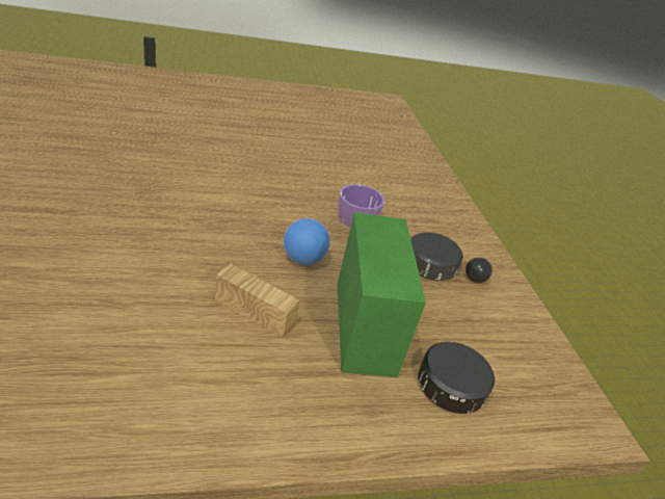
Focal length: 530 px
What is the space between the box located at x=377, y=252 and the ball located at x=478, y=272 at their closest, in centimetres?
13.7 cm.

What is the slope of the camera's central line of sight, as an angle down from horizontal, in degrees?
36 deg.

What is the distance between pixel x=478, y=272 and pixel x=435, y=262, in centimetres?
6.7 cm.

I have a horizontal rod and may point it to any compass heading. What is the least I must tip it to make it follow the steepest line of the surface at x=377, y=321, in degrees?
90 deg.

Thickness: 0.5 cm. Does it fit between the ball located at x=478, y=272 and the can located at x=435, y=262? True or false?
True.

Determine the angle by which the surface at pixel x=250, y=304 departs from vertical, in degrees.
0 deg.

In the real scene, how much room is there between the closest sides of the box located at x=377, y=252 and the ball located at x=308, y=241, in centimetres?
3.5 cm.

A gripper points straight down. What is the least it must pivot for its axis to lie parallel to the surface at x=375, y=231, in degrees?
90 deg.

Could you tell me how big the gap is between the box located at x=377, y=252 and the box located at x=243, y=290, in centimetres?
5.6 cm.

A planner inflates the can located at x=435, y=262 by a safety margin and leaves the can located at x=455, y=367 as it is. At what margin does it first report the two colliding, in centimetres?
15.2 cm.

